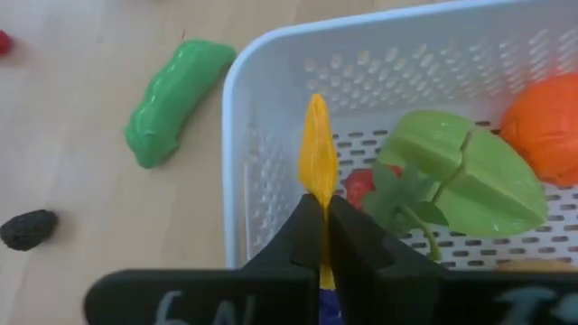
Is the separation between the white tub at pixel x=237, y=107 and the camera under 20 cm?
Yes.
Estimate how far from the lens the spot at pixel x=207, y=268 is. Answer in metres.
0.186 m.
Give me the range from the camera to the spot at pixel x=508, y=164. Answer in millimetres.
128 mm.
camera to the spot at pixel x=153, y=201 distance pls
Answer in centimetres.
19.3 cm.
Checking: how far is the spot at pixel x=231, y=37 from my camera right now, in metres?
0.195 m.
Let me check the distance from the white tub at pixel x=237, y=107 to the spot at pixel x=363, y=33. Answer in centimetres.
5.1 cm.
